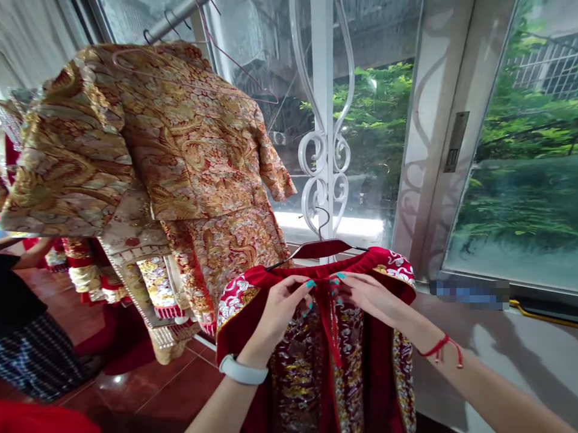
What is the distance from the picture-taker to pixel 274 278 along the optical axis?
1.199 ft

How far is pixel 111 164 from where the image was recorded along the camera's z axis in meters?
0.376

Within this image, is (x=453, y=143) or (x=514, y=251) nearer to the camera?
(x=453, y=143)

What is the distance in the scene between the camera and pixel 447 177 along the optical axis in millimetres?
508

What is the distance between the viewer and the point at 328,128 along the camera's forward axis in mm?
340

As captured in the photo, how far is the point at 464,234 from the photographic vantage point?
1848mm

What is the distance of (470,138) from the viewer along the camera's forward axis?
1.468 ft

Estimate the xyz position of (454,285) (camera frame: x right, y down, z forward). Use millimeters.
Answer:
(521, 289, 586)

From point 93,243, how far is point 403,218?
3.133ft

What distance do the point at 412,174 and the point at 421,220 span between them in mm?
193

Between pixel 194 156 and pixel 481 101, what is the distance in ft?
2.189

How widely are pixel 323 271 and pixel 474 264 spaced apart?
0.560 meters

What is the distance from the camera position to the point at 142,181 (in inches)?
17.25

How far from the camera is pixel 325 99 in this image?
31.4 centimetres

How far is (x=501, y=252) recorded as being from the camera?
1.777 feet

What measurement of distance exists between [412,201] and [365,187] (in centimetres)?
15.7

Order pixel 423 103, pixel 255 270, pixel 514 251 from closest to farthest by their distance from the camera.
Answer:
pixel 255 270 → pixel 423 103 → pixel 514 251

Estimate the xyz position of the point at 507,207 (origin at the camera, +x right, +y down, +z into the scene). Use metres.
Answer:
(2.230, -0.119, 1.864)

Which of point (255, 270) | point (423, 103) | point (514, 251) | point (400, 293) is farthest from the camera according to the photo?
point (514, 251)

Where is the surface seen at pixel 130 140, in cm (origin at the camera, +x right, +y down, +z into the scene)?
(-29.6, -18.9, 37.3)

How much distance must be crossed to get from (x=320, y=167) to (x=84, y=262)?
71.8 cm

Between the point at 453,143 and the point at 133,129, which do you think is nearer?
the point at 133,129

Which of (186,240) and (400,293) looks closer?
(400,293)
